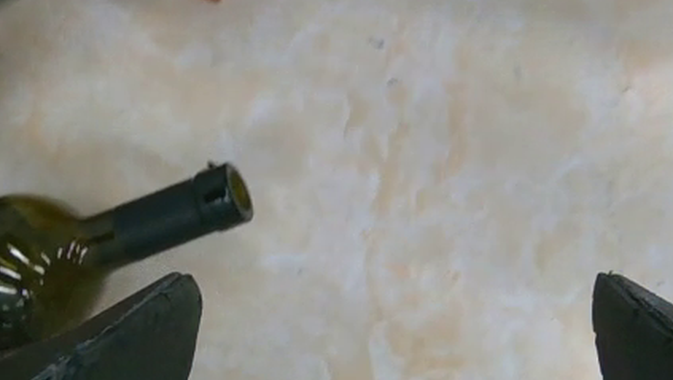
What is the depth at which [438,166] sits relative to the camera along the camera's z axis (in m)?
0.374

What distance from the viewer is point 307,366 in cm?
37.4

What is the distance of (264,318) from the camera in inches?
15.15

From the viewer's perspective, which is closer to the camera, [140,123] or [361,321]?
[361,321]

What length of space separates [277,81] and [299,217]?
8.1 centimetres

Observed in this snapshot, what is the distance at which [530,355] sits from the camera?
34.6 cm

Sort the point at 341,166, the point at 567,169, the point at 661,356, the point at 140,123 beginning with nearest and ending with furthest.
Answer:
the point at 661,356 < the point at 567,169 < the point at 341,166 < the point at 140,123

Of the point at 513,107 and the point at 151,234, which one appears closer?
the point at 151,234

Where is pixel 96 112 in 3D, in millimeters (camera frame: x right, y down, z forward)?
(-145, -47, 433)

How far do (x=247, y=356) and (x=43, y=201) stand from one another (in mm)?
134

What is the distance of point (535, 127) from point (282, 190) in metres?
0.145

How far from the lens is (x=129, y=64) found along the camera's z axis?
432 millimetres

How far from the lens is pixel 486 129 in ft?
1.215

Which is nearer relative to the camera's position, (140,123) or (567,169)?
(567,169)

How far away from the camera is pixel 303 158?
15.52 inches

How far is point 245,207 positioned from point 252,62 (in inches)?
4.97

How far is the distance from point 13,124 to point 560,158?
333mm

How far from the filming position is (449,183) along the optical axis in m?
0.371

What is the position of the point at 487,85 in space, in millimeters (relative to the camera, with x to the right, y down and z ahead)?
(84, -58, 374)

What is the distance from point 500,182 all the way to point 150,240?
0.590ft

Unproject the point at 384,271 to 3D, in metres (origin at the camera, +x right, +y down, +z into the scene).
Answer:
(0.027, 0.044, 0.372)

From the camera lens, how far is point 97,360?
0.335 feet

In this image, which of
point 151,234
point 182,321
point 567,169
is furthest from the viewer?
point 567,169
